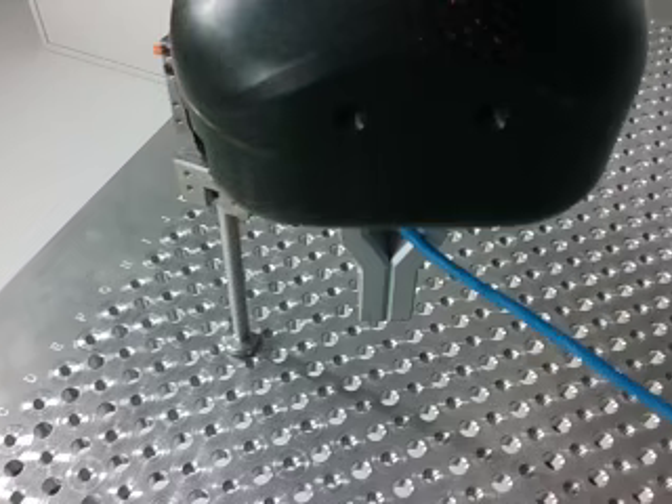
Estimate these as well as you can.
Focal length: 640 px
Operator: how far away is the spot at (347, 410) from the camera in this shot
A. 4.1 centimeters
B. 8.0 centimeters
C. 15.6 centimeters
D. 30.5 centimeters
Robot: D
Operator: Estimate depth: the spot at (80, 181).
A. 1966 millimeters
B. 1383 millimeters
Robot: B
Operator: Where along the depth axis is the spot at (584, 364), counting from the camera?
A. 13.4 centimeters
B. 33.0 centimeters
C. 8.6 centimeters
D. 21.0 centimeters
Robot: B
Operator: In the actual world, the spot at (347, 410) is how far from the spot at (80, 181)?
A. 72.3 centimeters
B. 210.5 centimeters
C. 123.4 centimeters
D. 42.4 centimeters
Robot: C
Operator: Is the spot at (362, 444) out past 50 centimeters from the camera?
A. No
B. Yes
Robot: A
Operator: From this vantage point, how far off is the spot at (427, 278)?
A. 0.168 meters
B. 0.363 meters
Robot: B
